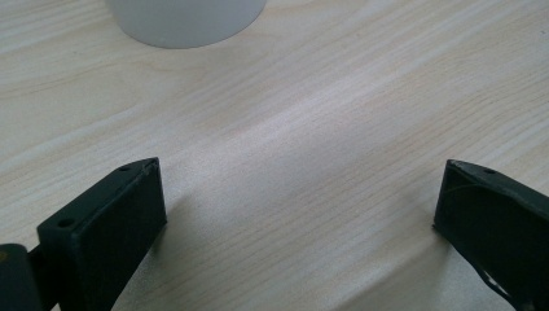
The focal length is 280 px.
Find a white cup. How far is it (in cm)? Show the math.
Pixel: (172, 23)
Edges: (118, 23), (249, 23)
Apparent span = 249 - 118 = 131 px
True span ~ 6.3 cm
Depth = focal length * true span / apparent span = 280 * 6.3 / 131 = 13.5 cm
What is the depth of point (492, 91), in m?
0.121
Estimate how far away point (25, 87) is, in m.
0.125
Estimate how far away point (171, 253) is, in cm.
9.4
